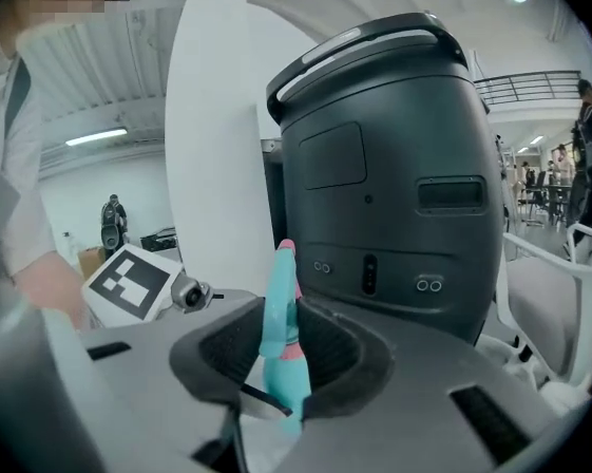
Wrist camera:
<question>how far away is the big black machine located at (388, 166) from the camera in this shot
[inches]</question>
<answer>9.7 in.</answer>
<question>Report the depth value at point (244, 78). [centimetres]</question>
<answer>31.4 cm.</answer>
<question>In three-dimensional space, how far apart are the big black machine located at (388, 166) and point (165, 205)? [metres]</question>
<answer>4.064 m.</answer>
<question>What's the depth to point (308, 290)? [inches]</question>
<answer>17.6 in.</answer>
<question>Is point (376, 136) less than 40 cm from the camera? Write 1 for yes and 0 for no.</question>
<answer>1</answer>
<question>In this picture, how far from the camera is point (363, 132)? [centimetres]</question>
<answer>25.5 cm.</answer>
